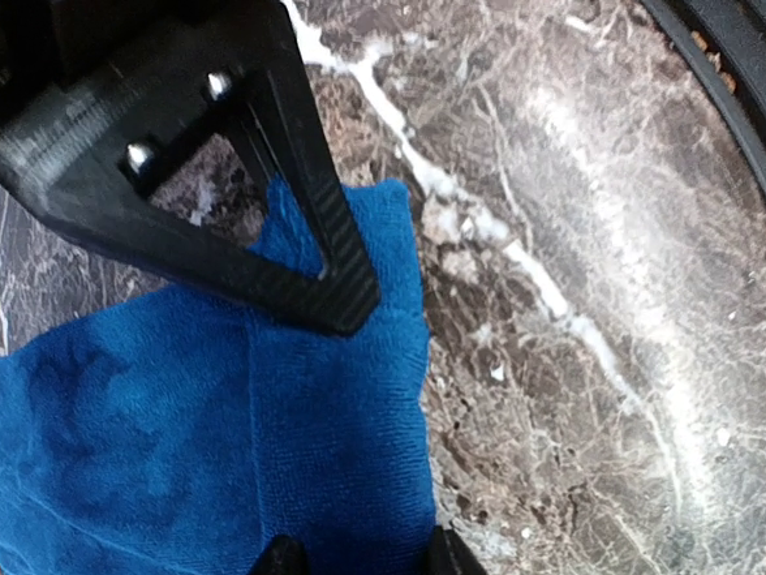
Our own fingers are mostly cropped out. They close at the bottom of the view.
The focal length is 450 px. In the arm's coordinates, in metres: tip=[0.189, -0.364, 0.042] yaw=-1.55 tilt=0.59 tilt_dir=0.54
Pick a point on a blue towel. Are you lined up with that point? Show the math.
Blue towel: pixel (176, 429)
Going straight down, the gripper lands at: (365, 551)
Gap right in the picture ≈ -0.072 m
Gap up in the picture ≈ 0.020 m
Picture right, in the arm's axes = (cos(yaw), sin(yaw)) = (cos(-1.55), sin(-1.55)) = (0.021, -1.000)
Picture up, in the arm's axes = (-sin(yaw), cos(yaw)) = (1.000, 0.021)
Move = gap right · picture right + gap up · picture up = -0.072 · (0.021, -1.000) + 0.020 · (1.000, 0.021) = (0.018, 0.072) m
Target = tip + move = (0.189, -0.364) + (0.018, 0.072) = (0.207, -0.292) m
Distance to move = √(0.018² + 0.072²) = 0.074 m
Lined up (within 0.02 m)? 0.074 ≥ 0.02, so no
